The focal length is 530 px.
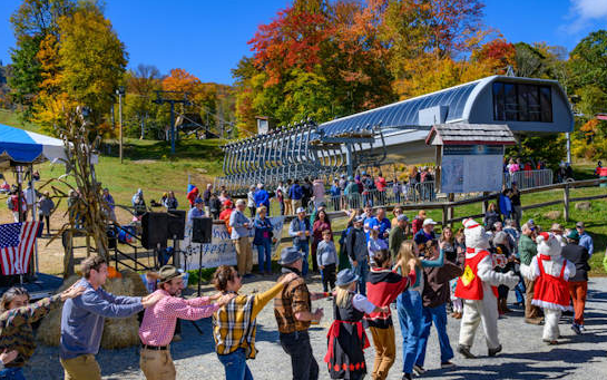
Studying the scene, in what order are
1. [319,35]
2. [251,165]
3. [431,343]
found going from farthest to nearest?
[319,35], [251,165], [431,343]

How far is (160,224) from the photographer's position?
1070 cm

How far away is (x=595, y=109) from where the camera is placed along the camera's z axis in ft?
147

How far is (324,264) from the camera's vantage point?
11.2 m

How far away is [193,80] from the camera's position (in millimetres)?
70424

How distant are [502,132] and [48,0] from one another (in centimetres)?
4744

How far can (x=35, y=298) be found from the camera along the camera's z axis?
9918 mm

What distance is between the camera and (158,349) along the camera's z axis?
4802 mm

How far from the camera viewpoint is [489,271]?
22.6ft

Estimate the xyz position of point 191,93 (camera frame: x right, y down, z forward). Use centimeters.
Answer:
(-1423, -1234, 6951)

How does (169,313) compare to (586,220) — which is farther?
(586,220)

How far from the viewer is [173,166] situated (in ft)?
137

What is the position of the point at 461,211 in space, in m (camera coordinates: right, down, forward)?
(5.40, 0.72, 17.77)

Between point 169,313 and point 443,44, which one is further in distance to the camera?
point 443,44

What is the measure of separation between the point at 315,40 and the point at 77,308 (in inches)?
1414

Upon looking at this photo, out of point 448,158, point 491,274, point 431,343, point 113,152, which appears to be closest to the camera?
point 491,274

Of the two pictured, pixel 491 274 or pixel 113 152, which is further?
pixel 113 152

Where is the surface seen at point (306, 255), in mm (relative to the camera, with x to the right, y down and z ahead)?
(100, 1723, 13930)

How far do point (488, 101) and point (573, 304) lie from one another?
1850cm

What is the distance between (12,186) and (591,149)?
38680mm

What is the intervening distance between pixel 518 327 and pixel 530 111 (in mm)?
21785

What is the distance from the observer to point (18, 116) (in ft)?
170

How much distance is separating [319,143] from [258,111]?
21.4 m
